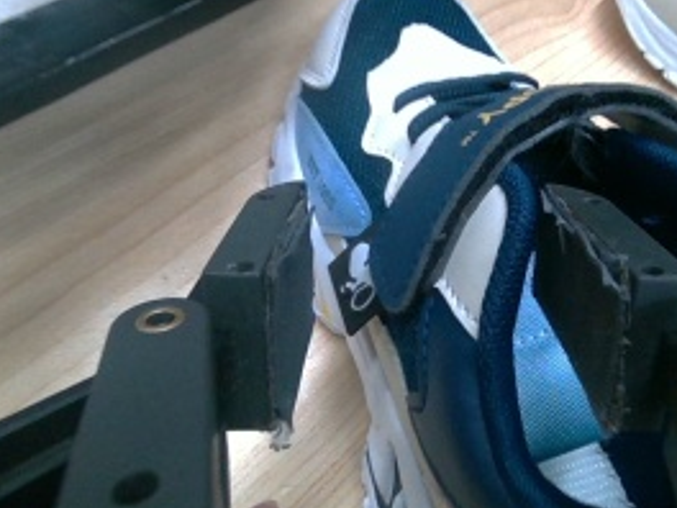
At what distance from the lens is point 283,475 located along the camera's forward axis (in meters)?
0.158

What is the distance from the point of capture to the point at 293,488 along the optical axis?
0.514 ft

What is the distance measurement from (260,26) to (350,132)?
0.103 metres

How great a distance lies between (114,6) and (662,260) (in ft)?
0.672

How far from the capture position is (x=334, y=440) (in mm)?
164

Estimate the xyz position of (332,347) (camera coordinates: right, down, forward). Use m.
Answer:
(-0.002, 0.029, 0.176)

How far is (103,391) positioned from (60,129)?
158 mm

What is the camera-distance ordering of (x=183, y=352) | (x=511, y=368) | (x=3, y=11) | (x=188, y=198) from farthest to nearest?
(x=3, y=11), (x=188, y=198), (x=511, y=368), (x=183, y=352)

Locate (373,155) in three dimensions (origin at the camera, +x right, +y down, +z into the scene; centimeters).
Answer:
(0.9, -2.6, 14.6)

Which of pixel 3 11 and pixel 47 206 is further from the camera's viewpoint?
pixel 3 11

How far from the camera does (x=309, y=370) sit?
0.172 m

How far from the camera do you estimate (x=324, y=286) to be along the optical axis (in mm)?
164

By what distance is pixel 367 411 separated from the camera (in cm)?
16.9

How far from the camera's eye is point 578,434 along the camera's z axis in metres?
0.112

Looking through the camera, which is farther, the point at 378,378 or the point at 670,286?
the point at 378,378

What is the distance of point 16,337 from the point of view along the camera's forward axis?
0.164m

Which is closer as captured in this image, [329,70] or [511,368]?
[511,368]

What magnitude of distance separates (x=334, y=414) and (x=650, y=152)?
111mm

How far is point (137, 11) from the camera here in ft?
0.682

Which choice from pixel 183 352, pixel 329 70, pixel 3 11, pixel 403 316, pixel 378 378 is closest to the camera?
pixel 183 352

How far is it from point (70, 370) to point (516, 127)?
135 mm

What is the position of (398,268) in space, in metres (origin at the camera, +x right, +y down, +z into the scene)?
(0.012, 0.003, 0.110)

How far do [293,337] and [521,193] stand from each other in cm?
4.8
